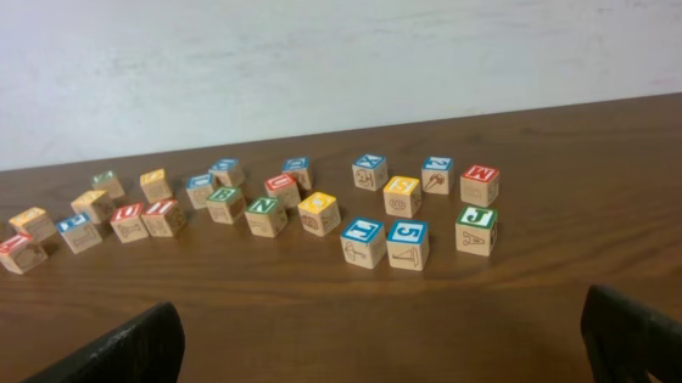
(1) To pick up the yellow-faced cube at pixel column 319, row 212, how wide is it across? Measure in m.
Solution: ~0.039 metres
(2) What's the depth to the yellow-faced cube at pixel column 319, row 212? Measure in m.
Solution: ~0.385 metres
